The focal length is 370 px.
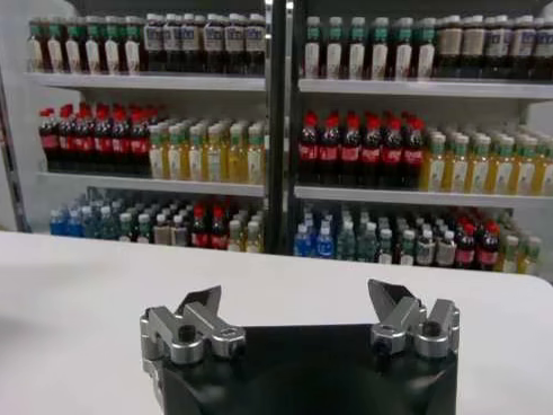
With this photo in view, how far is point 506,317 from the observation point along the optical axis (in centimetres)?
45.4

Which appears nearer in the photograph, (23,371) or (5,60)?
(23,371)

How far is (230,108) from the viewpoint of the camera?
1.611 m

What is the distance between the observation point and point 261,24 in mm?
1266

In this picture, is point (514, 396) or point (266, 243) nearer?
point (514, 396)

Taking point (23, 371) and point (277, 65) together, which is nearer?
point (23, 371)

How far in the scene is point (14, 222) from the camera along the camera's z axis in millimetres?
2288

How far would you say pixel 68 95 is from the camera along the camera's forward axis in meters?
1.731

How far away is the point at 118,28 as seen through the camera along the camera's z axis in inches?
52.20

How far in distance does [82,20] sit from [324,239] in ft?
3.821

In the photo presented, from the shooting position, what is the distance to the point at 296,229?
1.406m

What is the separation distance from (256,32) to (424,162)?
2.378 ft

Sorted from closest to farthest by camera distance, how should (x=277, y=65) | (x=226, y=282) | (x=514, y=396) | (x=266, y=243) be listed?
1. (x=514, y=396)
2. (x=226, y=282)
3. (x=277, y=65)
4. (x=266, y=243)

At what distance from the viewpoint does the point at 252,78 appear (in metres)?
1.273

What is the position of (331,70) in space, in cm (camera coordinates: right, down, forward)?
(18.7, -46.3, 126.2)

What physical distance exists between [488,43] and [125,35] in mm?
1223

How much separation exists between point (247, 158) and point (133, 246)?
779 mm

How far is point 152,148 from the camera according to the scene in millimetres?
1390

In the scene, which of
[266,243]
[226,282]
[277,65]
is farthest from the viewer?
[266,243]

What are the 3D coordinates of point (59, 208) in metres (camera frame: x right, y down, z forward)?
(-0.917, 0.003, 1.596)

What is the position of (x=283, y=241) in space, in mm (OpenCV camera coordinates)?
(25, 122, 1330)

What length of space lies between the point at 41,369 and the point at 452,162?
1.240m

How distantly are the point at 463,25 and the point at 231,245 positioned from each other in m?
1.084
